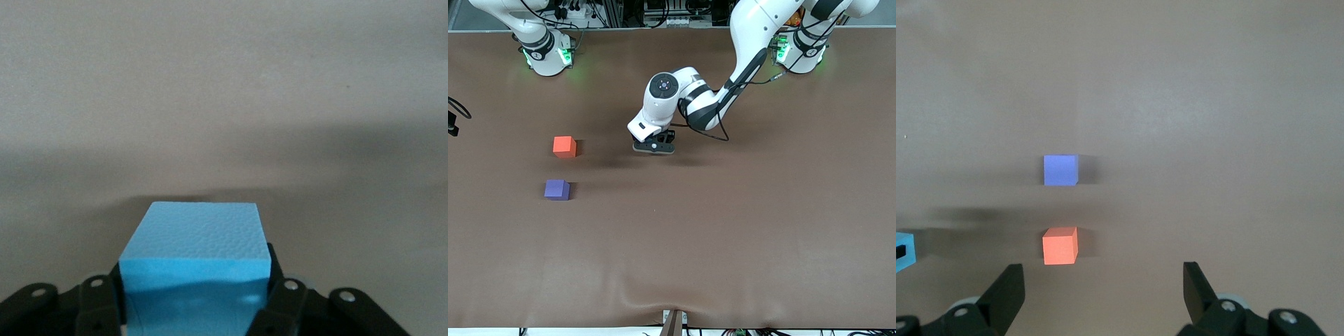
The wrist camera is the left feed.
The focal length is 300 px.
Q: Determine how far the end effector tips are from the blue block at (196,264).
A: ~4.9 cm
